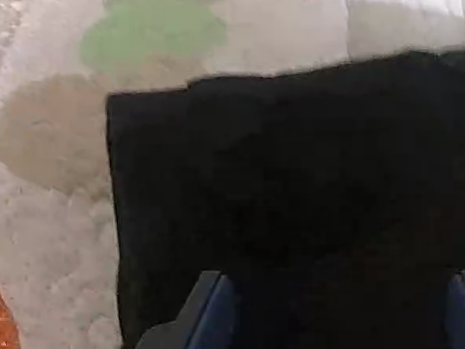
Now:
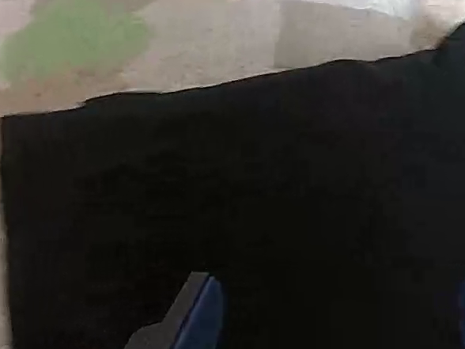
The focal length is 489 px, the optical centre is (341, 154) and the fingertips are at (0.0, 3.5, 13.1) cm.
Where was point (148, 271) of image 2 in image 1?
[237, 246]
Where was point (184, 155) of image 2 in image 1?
[288, 131]
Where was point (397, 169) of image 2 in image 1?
out of view
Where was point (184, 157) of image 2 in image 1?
[288, 133]
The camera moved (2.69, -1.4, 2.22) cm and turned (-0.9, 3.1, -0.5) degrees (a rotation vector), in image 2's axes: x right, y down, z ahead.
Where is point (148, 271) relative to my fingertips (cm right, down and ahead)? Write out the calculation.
Match in image 1: (237, 246)
Lens distortion: too large to triangulate
Depth ≈ 15.2 cm
Right of the camera ≈ -6.5 cm
Down from the camera ≈ 4.0 cm
From the fingertips = (right, down, depth) − fingertips = (-6.5, 4.0, 15.2) − (0.0, 3.5, 13.1) = (-6.5, 0.5, 2.1) cm
Between the fingers? no
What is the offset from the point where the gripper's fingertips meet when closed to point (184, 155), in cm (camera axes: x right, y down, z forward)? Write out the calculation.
Match in image 1: (288, 131)
Lens distortion: too large to triangulate
Depth ≈ 18.4 cm
Right of the camera ≈ -6.1 cm
Down from the camera ≈ 0.1 cm
From the fingertips = (right, down, depth) − fingertips = (-6.1, 0.1, 18.4) − (0.0, 3.5, 13.1) = (-6.1, -3.4, 5.3) cm
Between the fingers? no
